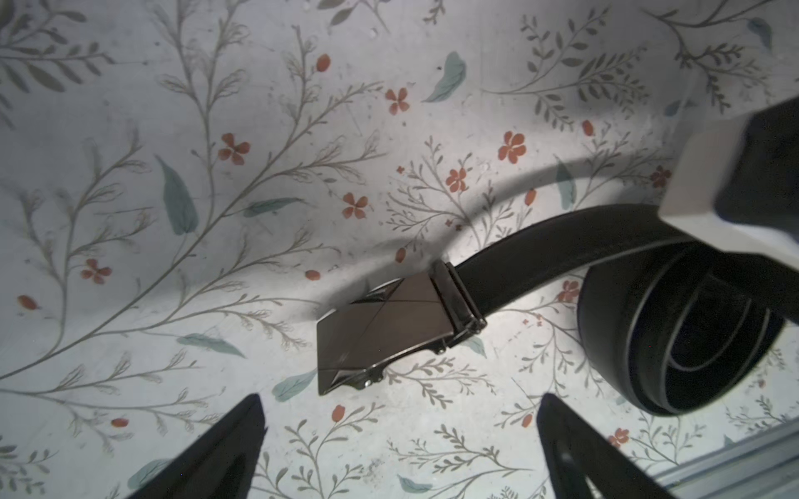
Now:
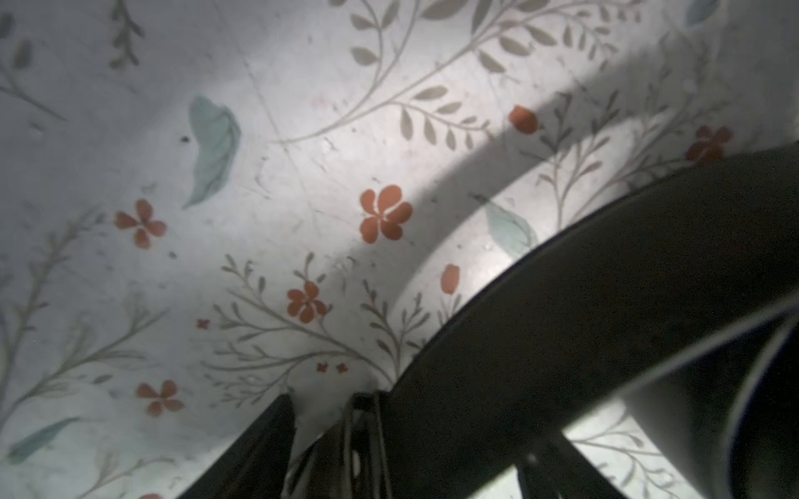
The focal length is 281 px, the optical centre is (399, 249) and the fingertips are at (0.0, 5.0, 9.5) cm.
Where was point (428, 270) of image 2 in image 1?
[521, 187]
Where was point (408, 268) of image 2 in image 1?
[512, 181]
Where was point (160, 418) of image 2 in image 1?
[347, 219]
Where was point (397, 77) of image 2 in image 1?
[542, 83]
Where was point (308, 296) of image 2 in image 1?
[459, 176]
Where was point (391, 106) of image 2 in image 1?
[535, 95]
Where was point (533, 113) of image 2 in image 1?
[592, 126]
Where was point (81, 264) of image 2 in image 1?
[356, 108]
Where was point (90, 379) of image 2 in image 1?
[323, 178]
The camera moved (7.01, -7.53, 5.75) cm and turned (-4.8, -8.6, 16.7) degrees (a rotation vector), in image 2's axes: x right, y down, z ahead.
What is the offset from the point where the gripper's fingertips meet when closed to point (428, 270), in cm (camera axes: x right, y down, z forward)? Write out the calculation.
Match in image 1: (521, 187)
Lens distortion: small
With the camera's turn undone = (521, 187) rotated by (4.8, 8.6, -16.7) degrees = (549, 113)
Shift in y = 113 − 270 = -157 px
Pixels from centre = 113 − 249 = -136 px
Depth = (focal length × move down − pixels from centre × move ahead) / shift = (281 × (-7.53) − (-136) × 5.75) / (-157) = (-2115.93 − (-782)) / (-157) = -1333.93 / (-157) = 8.5 cm
Right of the camera = (x − centre x) × depth / focal length = (428 − 399) × 8.5 / 281 = 0.9 cm
Down from the camera = (y − centre y) × depth / focal length = (270 − 249) × 8.5 / 281 = 0.6 cm
Offset = (right, down, depth) − fingertips = (0.9, 0.6, 8.5) − (0.0, 5.0, 9.5) = (0.9, -4.4, -1.0) cm
Is that point where the fingertips would close? no
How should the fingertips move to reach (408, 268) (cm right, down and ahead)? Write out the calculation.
Match in image 1: (512, 181)
Lens distortion: small
With the camera's turn undone = (512, 181) rotated by (4.8, 8.6, -16.7) degrees = (537, 110)
Shift in y = 110 − 268 = -158 px
Pixels from centre = 110 − 249 = -139 px
Depth = (focal length × move down − pixels from centre × move ahead) / shift = (281 × (-7.53) − (-139) × 5.75) / (-158) = (-2115.93 − (-799.25)) / (-158) = -1316.68 / (-158) = 8.3 cm
Right of the camera = (x − centre x) × depth / focal length = (408 − 399) × 8.3 / 281 = 0.3 cm
Down from the camera = (y − centre y) × depth / focal length = (268 − 249) × 8.3 / 281 = 0.6 cm
Offset = (right, down, depth) − fingertips = (0.3, 0.6, 8.3) − (0.0, 5.0, 9.5) = (0.3, -4.4, -1.2) cm
Is that point where the fingertips would close? no
